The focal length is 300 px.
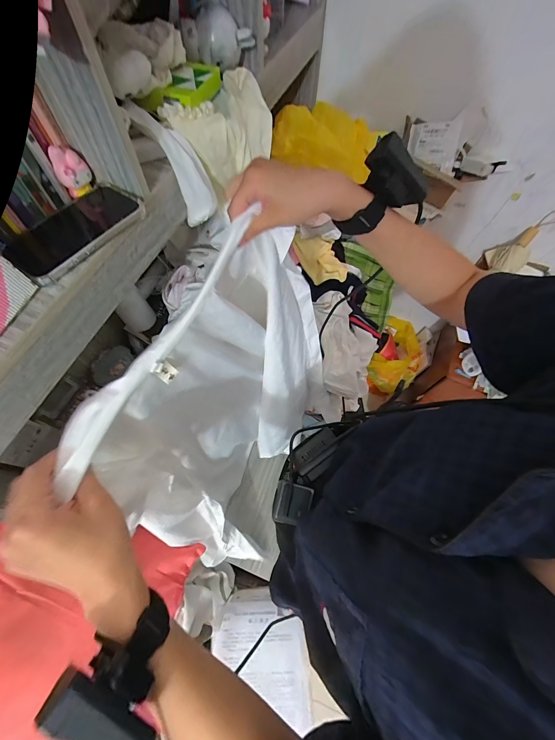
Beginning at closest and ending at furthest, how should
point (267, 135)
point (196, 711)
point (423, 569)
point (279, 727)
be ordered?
point (423, 569) < point (196, 711) < point (279, 727) < point (267, 135)

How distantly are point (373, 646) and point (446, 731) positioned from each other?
0.160ft

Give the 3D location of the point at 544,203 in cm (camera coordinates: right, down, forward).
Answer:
(92.7, -57.9, 103.1)

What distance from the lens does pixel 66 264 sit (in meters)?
0.323

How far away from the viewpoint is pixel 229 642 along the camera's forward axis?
0.620 meters

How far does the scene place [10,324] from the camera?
29.5 cm

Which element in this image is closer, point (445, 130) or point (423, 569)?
point (423, 569)

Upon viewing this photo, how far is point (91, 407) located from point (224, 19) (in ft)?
2.112

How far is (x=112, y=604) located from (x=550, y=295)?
44.9cm

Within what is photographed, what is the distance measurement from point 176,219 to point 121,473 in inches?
14.81

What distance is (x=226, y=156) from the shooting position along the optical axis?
47.5 centimetres

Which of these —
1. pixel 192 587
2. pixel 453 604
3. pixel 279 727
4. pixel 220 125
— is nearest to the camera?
pixel 453 604

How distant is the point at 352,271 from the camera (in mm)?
832

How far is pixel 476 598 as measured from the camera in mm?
175

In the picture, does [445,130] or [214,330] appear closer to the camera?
[214,330]

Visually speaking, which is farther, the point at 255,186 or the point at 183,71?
the point at 183,71

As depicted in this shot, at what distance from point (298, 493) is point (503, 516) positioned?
10.48 inches

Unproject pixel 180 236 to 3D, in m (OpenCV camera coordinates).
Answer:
(-0.230, -0.316, 0.704)

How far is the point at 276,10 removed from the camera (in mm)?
667

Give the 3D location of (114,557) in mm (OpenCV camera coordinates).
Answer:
(-126, 145, 228)

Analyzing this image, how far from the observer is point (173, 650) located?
234 millimetres

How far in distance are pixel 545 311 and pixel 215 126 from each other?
0.482 meters

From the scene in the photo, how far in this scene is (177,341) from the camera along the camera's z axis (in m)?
0.307
